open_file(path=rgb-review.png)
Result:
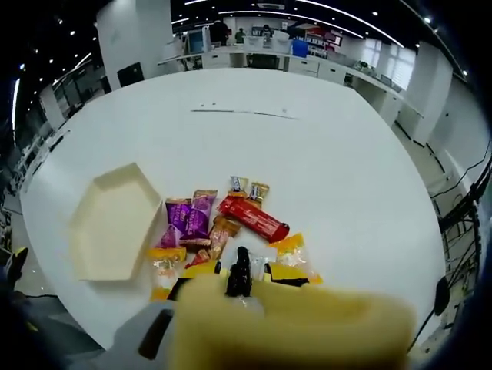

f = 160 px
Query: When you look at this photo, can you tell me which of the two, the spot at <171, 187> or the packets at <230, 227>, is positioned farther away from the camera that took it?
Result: The spot at <171, 187> is the farther one.
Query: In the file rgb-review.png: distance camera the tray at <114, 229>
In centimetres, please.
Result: Roughly 19.5 cm.
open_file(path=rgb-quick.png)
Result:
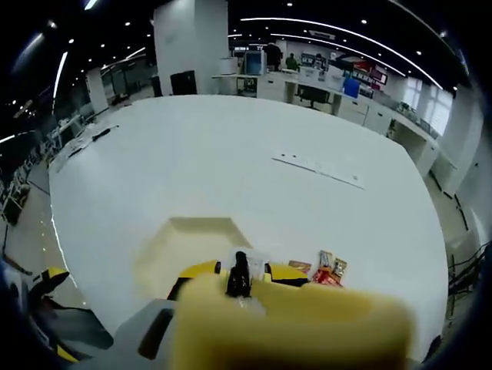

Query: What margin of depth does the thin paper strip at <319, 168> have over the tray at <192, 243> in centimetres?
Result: by 15.4 cm
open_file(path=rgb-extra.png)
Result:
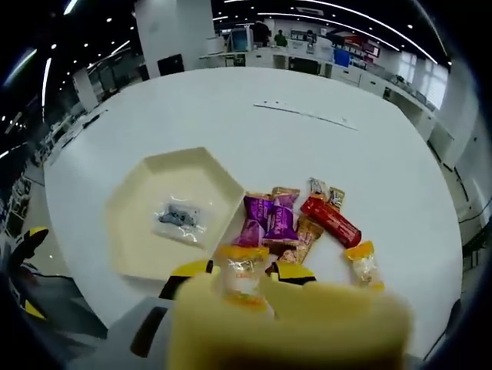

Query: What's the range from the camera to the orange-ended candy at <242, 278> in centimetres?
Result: The camera is 14.6 cm from the orange-ended candy at <242, 278>.
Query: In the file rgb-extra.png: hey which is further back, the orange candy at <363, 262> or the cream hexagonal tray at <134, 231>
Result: The cream hexagonal tray is deeper.
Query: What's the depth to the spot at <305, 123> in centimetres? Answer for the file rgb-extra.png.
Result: 34.5 cm.
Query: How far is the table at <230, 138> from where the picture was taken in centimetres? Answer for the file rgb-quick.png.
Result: It's about 53.2 cm away.
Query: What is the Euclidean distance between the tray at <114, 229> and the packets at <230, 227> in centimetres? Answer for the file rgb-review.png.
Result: Straight line: 19.3 cm.
